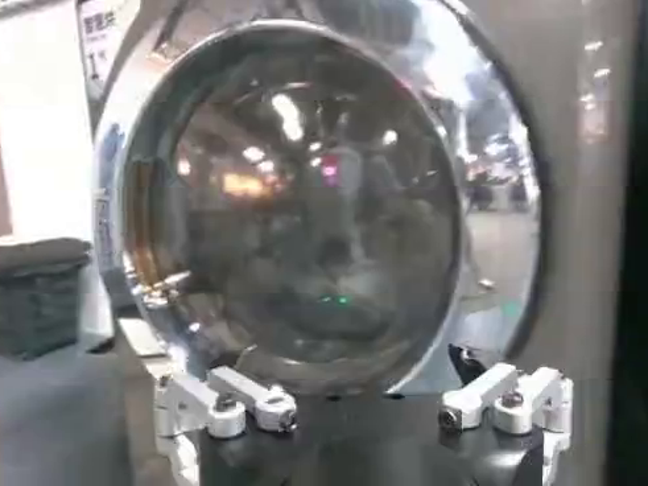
Depth estimate for pixel column 404, row 34, please. Use cm.
Roughly 39.5 centimetres.
Depth estimate for pixel column 603, row 270, please. Use cm.
Roughly 40.7 centimetres.
Depth estimate for pixel column 498, row 95, please. Use cm.
Roughly 38.0 centimetres.
Depth estimate for pixel column 69, row 25, please. Use cm.
Roughly 168.4 centimetres.
Depth estimate for pixel column 259, row 284, please. Use cm.
Roughly 55.3 centimetres.
